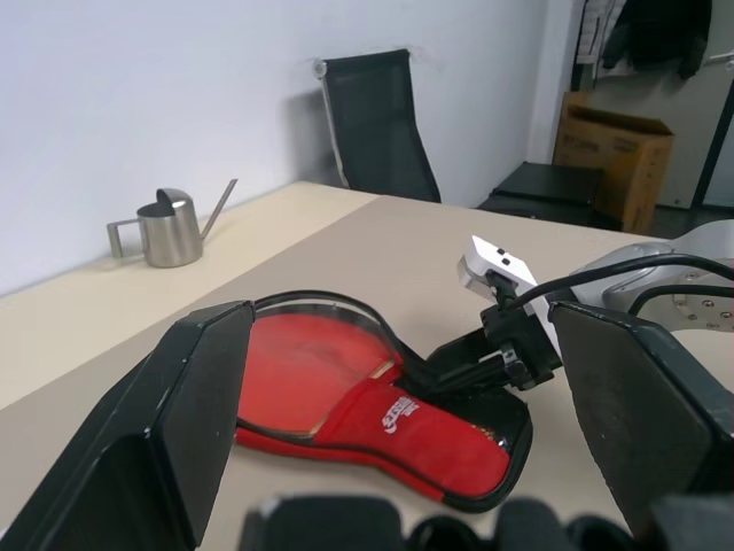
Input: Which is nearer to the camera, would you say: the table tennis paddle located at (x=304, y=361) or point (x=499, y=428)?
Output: point (x=499, y=428)
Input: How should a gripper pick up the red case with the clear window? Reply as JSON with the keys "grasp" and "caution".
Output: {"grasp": "close the jaws across the narrow end of the case", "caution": "avoid pressing hard on the clear window"}
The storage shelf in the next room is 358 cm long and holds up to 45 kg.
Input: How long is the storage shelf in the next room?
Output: 358 cm
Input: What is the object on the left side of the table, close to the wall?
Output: It is a small metal watering can with a long thin spout.
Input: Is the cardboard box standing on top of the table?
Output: No, it's on the floor.
